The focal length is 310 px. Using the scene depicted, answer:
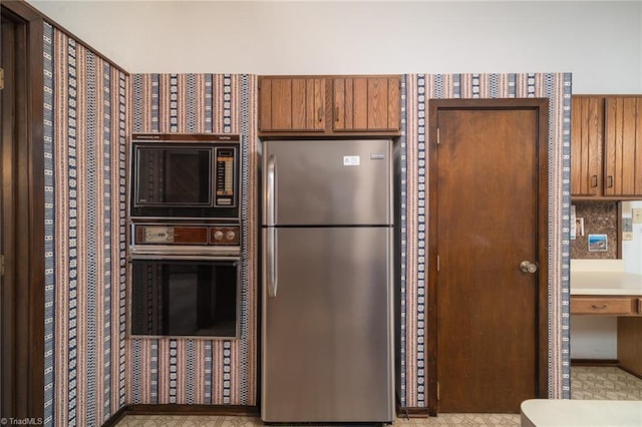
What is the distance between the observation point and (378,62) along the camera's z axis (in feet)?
8.00

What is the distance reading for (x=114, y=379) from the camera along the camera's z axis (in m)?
1.89

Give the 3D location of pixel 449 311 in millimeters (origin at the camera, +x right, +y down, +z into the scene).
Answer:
(847, 642, 2004)

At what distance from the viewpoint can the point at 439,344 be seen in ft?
6.57

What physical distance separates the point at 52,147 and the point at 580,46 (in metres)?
3.73

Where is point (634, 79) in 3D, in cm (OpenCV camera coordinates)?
(261, -111, 254)

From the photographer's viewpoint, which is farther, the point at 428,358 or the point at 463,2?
the point at 463,2

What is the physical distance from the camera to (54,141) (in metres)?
1.49

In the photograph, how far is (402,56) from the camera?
2.44 meters

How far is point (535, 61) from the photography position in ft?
8.14

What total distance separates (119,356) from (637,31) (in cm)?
461

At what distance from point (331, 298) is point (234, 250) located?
68 cm

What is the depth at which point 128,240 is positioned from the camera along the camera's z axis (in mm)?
1963

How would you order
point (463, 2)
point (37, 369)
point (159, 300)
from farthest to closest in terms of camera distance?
point (463, 2) > point (159, 300) > point (37, 369)

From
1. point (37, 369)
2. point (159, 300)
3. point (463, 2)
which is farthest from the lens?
point (463, 2)

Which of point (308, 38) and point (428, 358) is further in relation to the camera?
point (308, 38)

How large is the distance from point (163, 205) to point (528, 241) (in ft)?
7.74

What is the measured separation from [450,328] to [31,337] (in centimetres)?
226

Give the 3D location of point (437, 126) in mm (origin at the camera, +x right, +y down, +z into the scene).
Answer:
(766, -569, 2000)

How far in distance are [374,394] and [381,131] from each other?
1.62 metres

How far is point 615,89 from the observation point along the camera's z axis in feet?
8.28

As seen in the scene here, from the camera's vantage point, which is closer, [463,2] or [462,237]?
[462,237]

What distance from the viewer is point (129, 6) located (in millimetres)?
2377
